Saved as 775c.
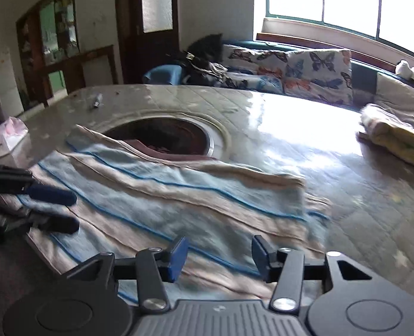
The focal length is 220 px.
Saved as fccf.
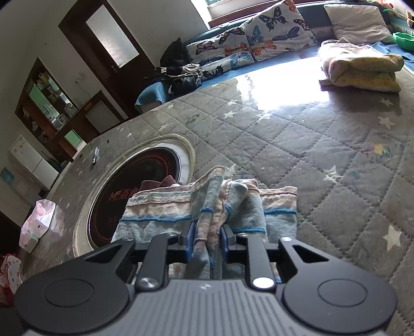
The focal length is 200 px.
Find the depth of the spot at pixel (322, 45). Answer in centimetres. About 35.2 cm from the camera.
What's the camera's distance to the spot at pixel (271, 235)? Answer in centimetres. Approximately 14.3 cm.
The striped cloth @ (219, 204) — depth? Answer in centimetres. 14.3 cm.
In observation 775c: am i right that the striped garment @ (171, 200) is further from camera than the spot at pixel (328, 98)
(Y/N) N
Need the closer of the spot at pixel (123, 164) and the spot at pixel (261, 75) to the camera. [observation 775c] Looks like the spot at pixel (123, 164).
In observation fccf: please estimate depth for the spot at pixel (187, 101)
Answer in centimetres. Depth: 49.9 cm.
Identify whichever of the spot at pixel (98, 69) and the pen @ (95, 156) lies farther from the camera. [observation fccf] My answer is the spot at pixel (98, 69).
